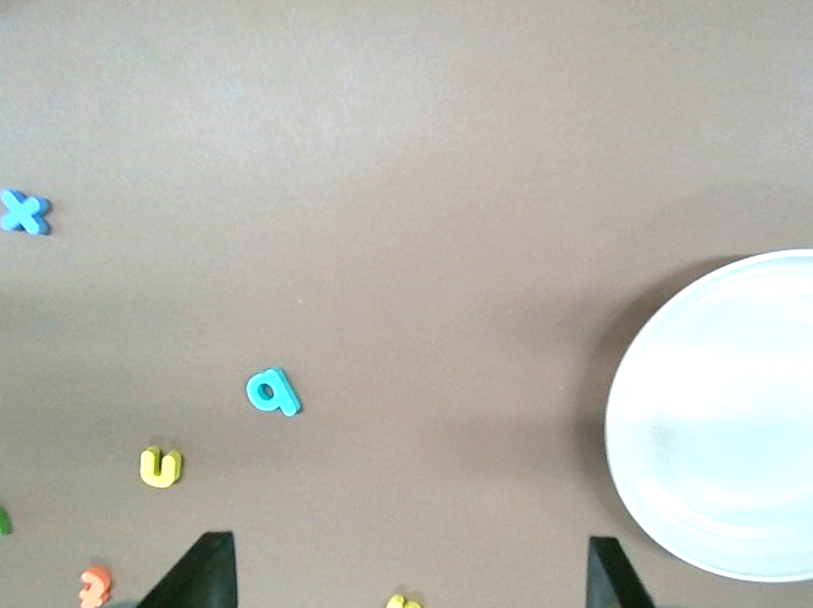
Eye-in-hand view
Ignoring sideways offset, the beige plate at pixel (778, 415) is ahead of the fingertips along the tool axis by 188 millimetres.
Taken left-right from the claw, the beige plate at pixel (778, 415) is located 204 millimetres right.
